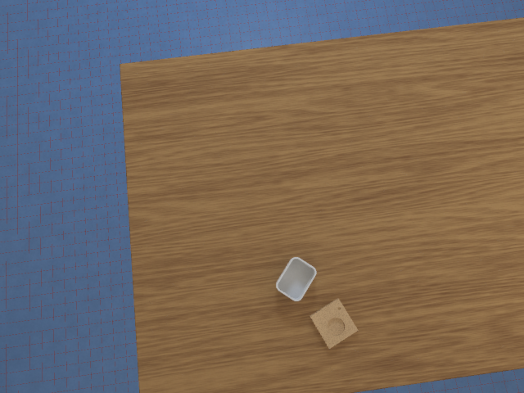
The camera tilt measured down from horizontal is 79°.
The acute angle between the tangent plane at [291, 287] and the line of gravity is 90°.
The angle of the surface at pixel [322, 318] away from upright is 90°.
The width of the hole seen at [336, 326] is 3 centimetres.
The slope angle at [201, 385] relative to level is 0°.
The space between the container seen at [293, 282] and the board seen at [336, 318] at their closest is 4 centimetres.
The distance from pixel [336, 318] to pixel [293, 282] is 10 centimetres.
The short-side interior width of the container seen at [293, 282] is 5 centimetres.
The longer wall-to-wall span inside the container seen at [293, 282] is 7 centimetres.
